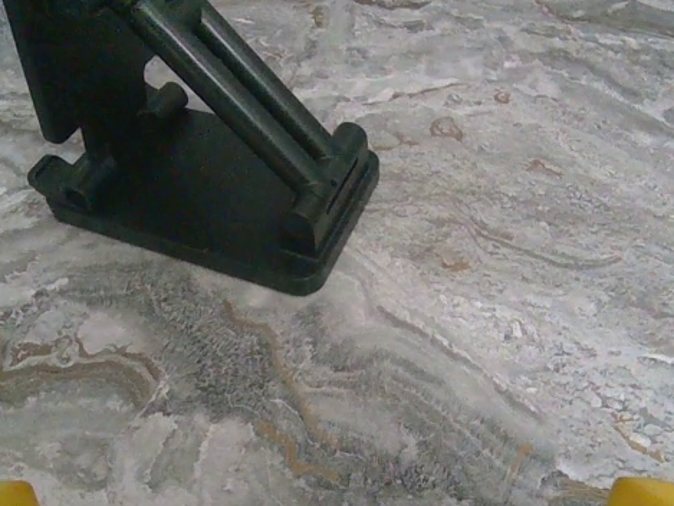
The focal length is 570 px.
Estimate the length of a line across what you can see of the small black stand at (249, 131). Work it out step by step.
Physical size: about 12.1 cm
Edge pixels: (21, 58), (378, 173)
Size in the image = sqrt((378 - 21)^2 + (173 - 58)^2) = 375 px
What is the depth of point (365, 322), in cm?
18.2
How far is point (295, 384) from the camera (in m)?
0.170
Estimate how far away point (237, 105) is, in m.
0.167
